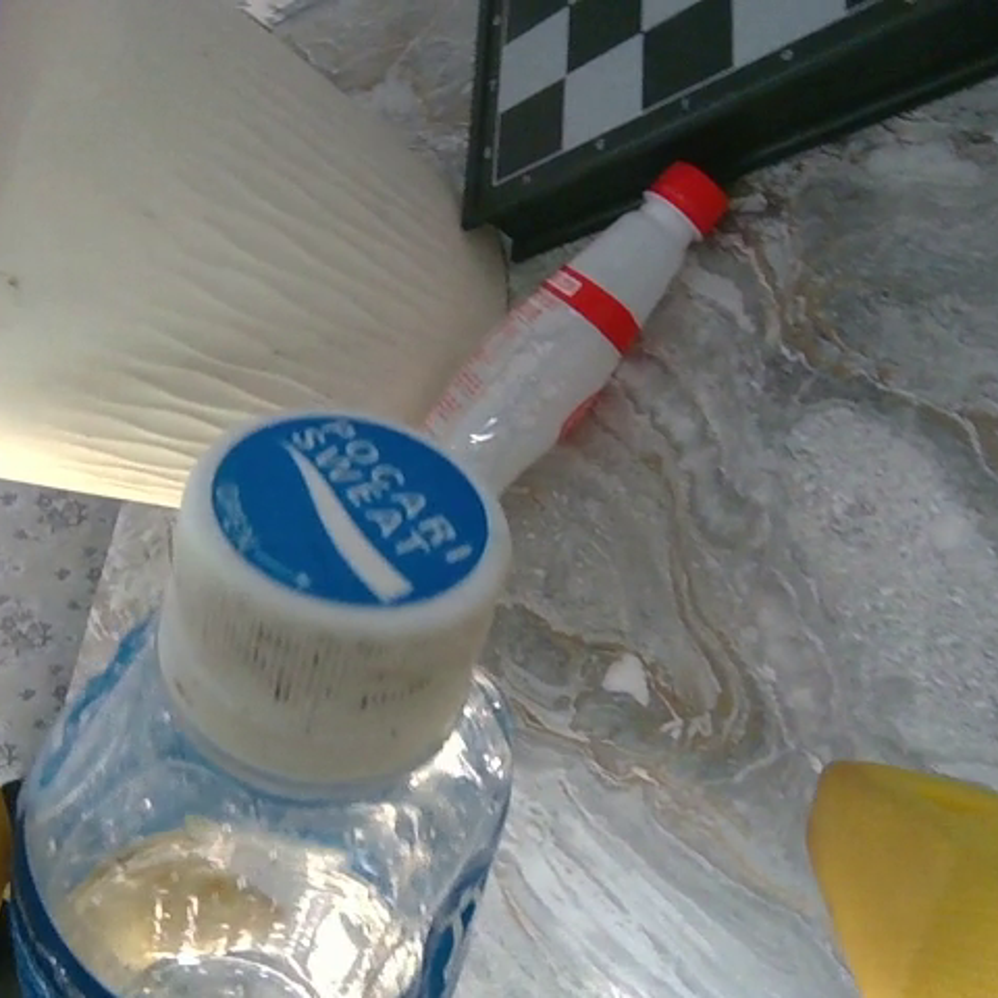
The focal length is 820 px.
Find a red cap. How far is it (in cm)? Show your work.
Pixel: (689, 198)
Edge pixels: (664, 172), (721, 217)
Apparent span = √((721 - 664)² + (217 - 172)²) = 73 px
Actual span ≈ 3.0 cm
Depth = focal length · actual span / apparent span = 820 · 3.0 / 73 = 33.7 cm
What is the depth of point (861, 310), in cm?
29.5
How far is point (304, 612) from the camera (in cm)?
7.5
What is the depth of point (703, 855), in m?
0.293
